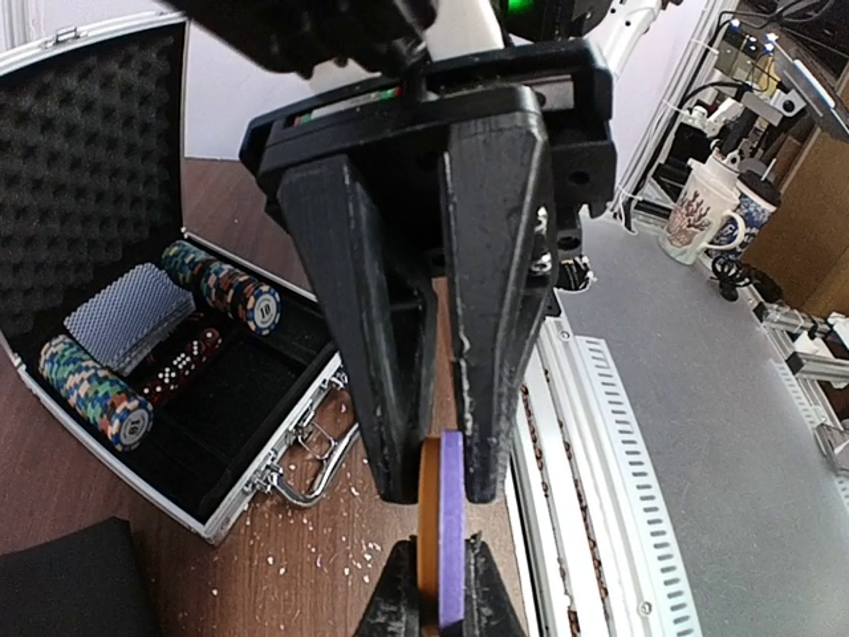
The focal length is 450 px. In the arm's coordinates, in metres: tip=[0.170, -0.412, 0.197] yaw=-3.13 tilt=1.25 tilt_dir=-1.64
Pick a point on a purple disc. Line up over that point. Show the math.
Purple disc: pixel (453, 483)
Spot straight below the gripper: (441, 559)
Offset right in the image ≈ -0.004 m
Offset up in the image ≈ 0.006 m
Image right, in the arm's axes = (cos(yaw), sin(yaw)) = (cos(-3.13), sin(-3.13)) = (-1.000, -0.012)
Image up, in the arm's axes = (-sin(yaw), cos(yaw)) = (0.012, -1.000)
Move = offset right * image right + offset up * image up = -0.004 * (-1.000, -0.012) + 0.006 * (0.012, -1.000) = (0.004, -0.006) m
Goal = tip + move = (0.170, -0.412) + (0.004, -0.006) = (0.174, -0.418) m
Distance to move = sqrt(0.004^2 + (-0.006)^2) = 0.007 m
Lined up before the move (within 0.02 m)? 0.007 < 0.02, so yes
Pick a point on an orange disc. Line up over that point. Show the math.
Orange disc: pixel (429, 474)
Spot straight below the gripper: (441, 559)
Offset right in the image ≈ -0.008 m
Offset up in the image ≈ 0.009 m
Image right, in the arm's axes = (cos(yaw), sin(yaw)) = (cos(-3.13), sin(-3.13)) = (-1.000, -0.012)
Image up, in the arm's axes = (-sin(yaw), cos(yaw)) = (0.012, -1.000)
Move = offset right * image right + offset up * image up = -0.008 * (-1.000, -0.012) + 0.009 * (0.012, -1.000) = (0.008, -0.009) m
Goal = tip + move = (0.170, -0.412) + (0.008, -0.009) = (0.178, -0.421) m
Distance to move = sqrt(0.008^2 + (-0.009)^2) = 0.012 m
Lined up before the move (within 0.02 m)? 0.012 < 0.02, so yes
